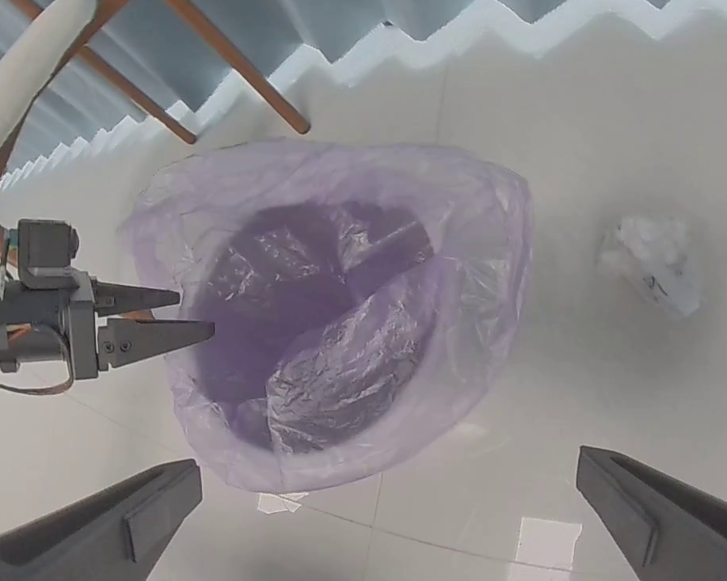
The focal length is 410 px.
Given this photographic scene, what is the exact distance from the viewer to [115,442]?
684 millimetres

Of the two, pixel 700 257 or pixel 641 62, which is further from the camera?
pixel 641 62

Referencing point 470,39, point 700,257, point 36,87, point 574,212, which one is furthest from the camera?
point 470,39

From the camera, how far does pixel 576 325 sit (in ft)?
1.42

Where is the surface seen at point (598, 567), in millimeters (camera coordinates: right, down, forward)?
(232, 285, 336)

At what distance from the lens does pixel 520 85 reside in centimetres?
57.8

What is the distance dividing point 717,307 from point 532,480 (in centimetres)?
28.2

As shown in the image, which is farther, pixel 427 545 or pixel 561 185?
pixel 561 185

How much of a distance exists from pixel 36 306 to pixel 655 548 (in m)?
0.32

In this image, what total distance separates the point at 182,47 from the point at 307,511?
3.065ft

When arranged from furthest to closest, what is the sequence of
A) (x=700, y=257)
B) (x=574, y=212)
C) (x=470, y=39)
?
(x=470, y=39)
(x=574, y=212)
(x=700, y=257)

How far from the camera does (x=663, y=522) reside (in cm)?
5.9

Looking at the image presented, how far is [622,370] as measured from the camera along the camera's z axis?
39.4cm

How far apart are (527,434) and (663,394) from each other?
0.15 m

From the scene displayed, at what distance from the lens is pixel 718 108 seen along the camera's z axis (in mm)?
424

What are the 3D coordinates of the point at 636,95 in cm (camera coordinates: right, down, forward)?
(39.4, -28.1, 48.7)

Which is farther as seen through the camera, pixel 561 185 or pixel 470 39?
pixel 470 39

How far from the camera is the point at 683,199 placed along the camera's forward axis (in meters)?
0.42

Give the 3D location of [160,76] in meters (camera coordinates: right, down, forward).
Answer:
(-0.469, -0.478, 0.823)

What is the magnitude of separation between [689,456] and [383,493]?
0.34 meters

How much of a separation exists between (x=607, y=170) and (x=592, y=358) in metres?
0.25

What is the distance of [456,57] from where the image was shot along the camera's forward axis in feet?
2.15

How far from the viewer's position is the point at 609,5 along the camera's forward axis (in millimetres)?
553
